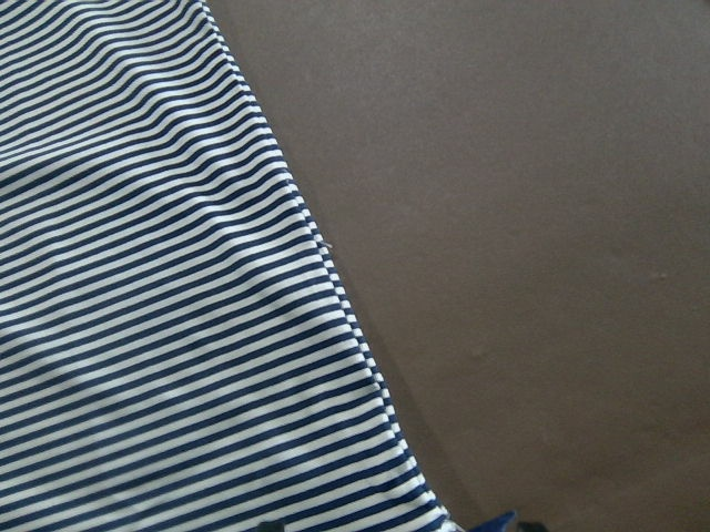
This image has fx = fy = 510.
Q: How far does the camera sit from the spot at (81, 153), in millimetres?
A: Roughly 238 millimetres from the viewpoint.
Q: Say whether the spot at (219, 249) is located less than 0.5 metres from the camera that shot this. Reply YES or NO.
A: YES.
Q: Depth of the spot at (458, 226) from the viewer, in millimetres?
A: It's about 211 millimetres away.
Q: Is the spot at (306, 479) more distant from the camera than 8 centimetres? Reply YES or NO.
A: YES.
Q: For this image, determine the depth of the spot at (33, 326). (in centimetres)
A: Around 22.4 centimetres.
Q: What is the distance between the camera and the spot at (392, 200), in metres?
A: I'd estimate 0.218 metres.
